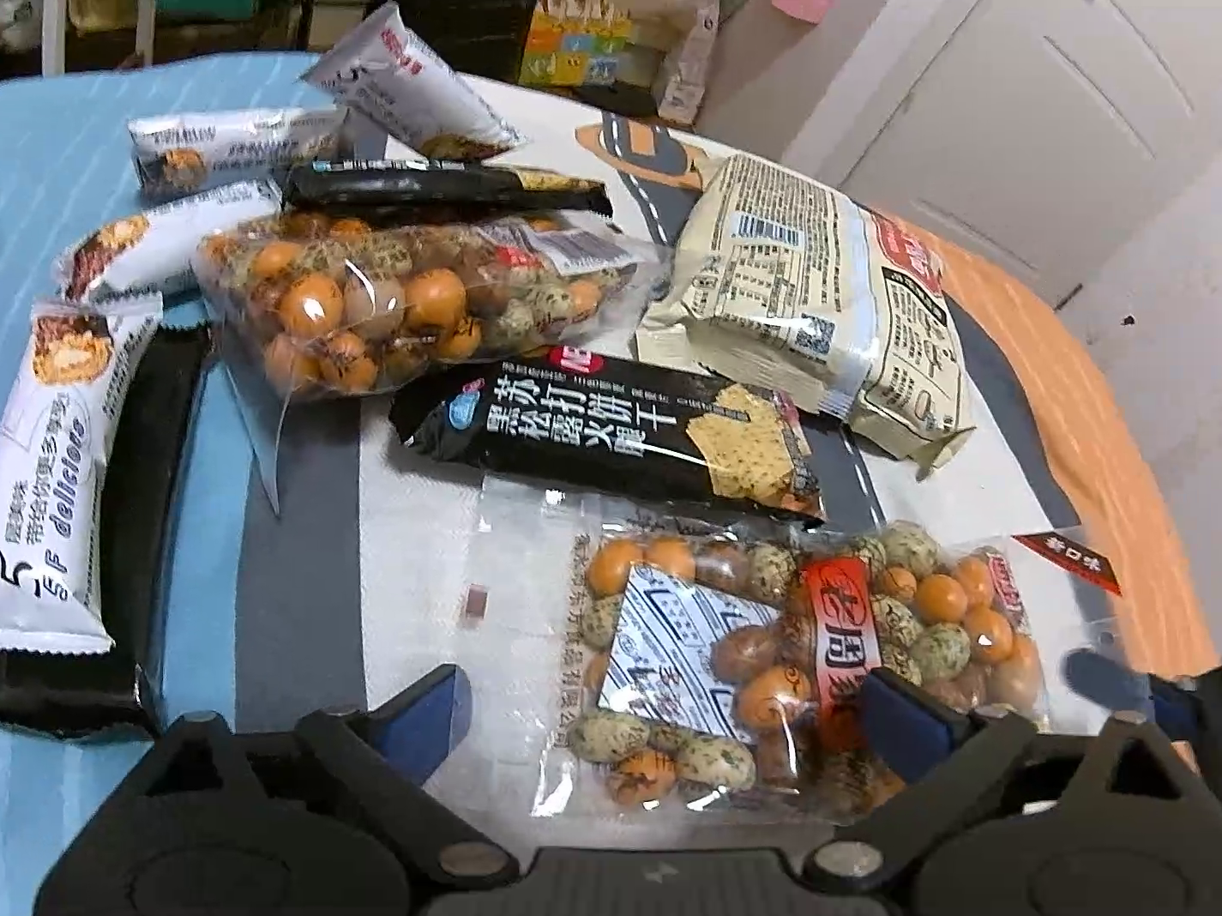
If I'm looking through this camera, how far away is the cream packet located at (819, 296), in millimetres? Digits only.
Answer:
231
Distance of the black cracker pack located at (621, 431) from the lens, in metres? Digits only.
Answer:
0.178
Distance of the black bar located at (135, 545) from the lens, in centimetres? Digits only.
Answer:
11.7
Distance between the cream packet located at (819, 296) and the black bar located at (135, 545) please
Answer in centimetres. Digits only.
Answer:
23.9
